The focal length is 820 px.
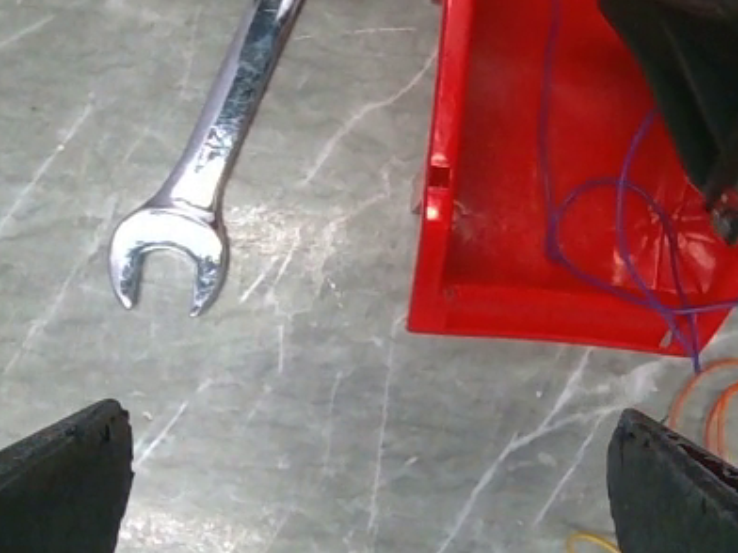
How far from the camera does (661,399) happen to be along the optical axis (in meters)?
0.353

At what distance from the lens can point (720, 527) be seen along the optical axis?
93 millimetres

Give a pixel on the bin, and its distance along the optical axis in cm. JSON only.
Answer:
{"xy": [445, 151], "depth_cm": 27.2}

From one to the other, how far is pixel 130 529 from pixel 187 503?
0.027 m

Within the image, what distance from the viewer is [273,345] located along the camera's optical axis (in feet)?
1.151

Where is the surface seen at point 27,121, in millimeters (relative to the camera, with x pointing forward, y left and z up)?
(349, 142, 64)

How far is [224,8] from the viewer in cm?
35.0

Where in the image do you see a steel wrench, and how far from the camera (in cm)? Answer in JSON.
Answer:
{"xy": [236, 94], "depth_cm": 34.5}

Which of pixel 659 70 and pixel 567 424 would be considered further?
pixel 567 424

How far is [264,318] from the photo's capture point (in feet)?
1.151

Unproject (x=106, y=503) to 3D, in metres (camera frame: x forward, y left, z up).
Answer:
(0.135, 0.044, -0.038)

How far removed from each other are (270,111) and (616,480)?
251mm

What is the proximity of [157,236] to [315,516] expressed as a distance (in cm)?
13.8

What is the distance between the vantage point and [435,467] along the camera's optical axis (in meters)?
0.352

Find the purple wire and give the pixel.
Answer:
(622,215)

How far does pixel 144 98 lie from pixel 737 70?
23.3cm

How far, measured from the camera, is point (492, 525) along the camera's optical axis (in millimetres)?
352

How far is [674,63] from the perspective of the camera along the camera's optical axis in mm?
253

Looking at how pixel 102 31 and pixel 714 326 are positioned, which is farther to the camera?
pixel 102 31

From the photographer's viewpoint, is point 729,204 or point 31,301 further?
point 31,301
